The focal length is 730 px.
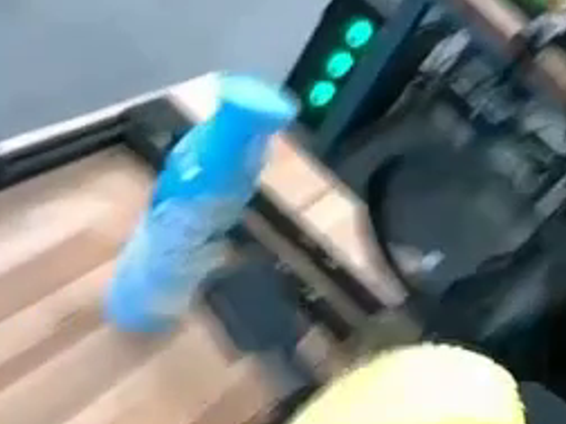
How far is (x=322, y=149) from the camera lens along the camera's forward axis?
6.771 ft

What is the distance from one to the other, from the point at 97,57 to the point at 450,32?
3.377 ft

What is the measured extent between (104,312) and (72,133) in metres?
0.186

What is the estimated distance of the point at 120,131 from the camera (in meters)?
0.752

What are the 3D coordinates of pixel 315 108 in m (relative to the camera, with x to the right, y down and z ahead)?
(0.111, -0.312, 2.303)

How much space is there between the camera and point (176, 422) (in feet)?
1.875

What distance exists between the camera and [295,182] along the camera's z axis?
32.55 inches

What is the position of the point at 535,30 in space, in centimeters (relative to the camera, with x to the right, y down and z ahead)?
(56.3, -41.0, 159.4)

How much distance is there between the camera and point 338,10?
2.189 meters

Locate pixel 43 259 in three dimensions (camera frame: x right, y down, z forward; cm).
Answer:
(-18.4, 4.0, 62.9)

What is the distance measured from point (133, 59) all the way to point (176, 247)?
185.6cm

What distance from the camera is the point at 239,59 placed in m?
2.540

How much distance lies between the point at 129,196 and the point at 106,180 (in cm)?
2.4

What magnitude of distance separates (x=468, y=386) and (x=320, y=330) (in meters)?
0.612

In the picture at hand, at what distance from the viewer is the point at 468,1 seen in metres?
1.555

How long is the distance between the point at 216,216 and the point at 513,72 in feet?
3.951

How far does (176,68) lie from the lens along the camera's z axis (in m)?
2.361

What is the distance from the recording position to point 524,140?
2.428m
